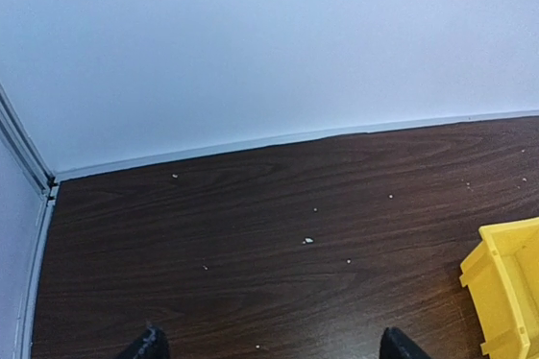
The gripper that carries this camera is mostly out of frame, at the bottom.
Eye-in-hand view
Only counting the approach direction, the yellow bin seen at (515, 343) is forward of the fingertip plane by 7.8 centimeters.
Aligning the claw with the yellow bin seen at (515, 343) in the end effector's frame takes 23.6 centimeters to the right and 15.0 centimeters down.
